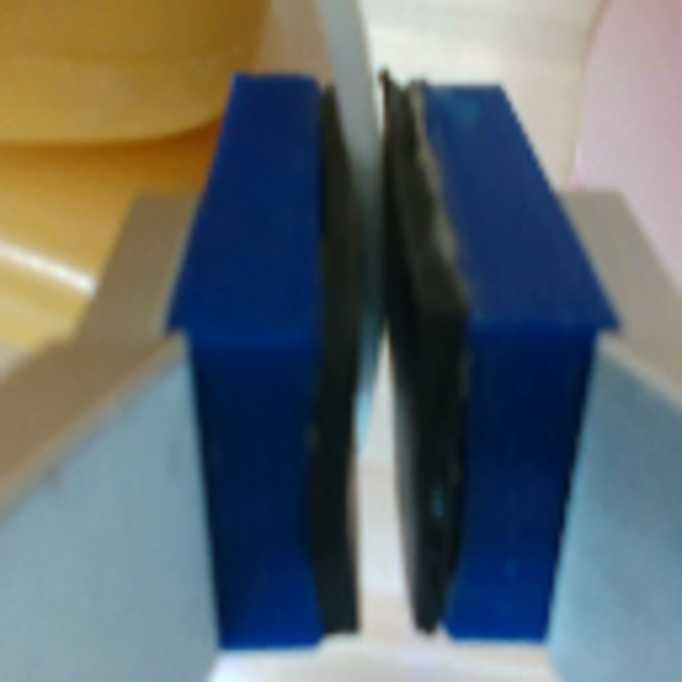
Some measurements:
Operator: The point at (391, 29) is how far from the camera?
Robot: 0.205 meters
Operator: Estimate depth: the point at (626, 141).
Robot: 0.196 meters
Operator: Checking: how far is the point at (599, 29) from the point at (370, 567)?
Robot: 0.213 meters
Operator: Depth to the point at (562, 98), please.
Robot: 0.213 meters
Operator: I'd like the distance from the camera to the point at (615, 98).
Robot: 0.193 meters
